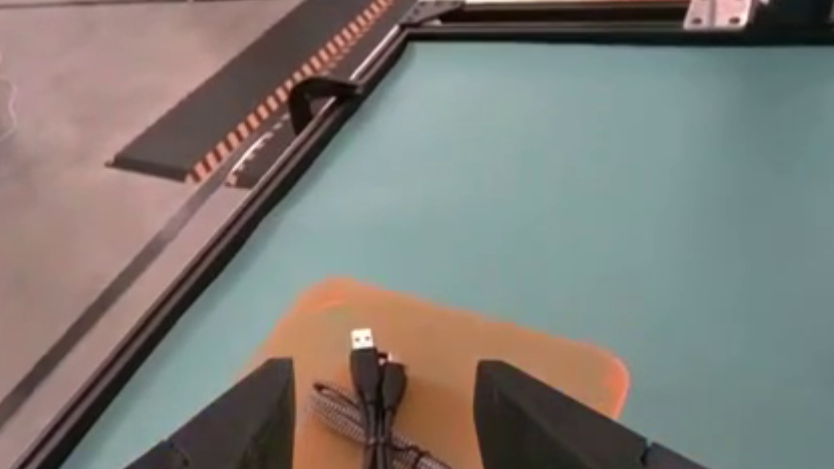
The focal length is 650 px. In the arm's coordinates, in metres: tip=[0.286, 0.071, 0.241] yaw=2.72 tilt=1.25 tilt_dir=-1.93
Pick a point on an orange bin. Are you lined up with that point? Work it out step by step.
Orange bin: at (440, 337)
Going straight down, the gripper lands: below the image
Gap right in the image ≈ 0.018 m
Gap up in the image ≈ 0.221 m
Image right, in the arm's axes = (cos(yaw), sin(yaw)) = (cos(2.72), sin(2.72)) = (-0.912, 0.409)
Image up, in the arm's axes = (-sin(yaw), cos(yaw)) = (-0.409, -0.912)
Move = gap right × image right + gap up × image up = 0.018 × (-0.912, 0.409) + 0.221 × (-0.409, -0.912) = (-0.107, -0.194) m
Goal = tip + move = (0.286, 0.071) + (-0.107, -0.194) = (0.179, -0.123) m
Distance to move = √((-0.107)² + (-0.194)²) = 0.222 m
Lined up (within 0.02 m)? 0.222 ≥ 0.02, so no
